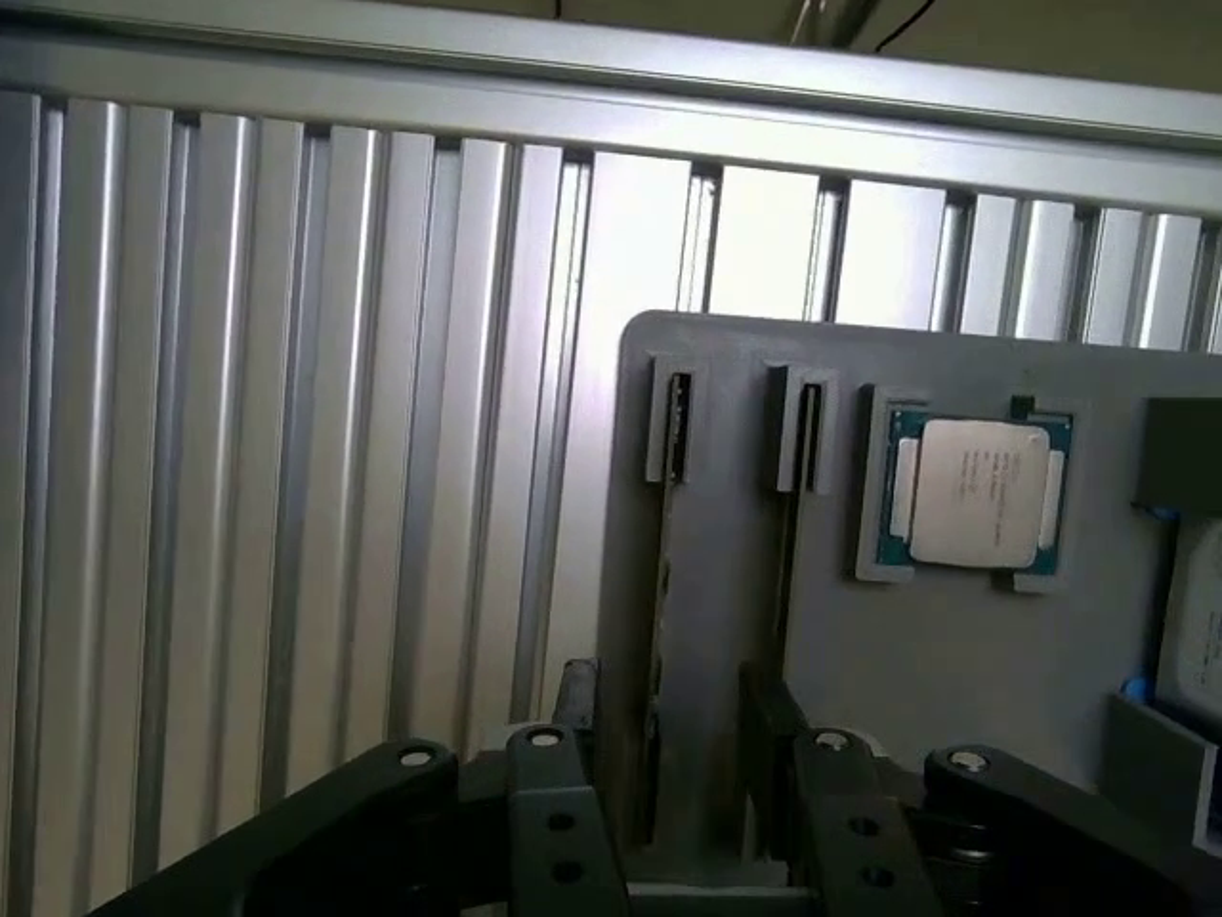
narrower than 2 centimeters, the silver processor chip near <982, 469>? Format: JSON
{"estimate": false}
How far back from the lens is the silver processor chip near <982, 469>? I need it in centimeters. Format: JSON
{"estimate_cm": 21.6}
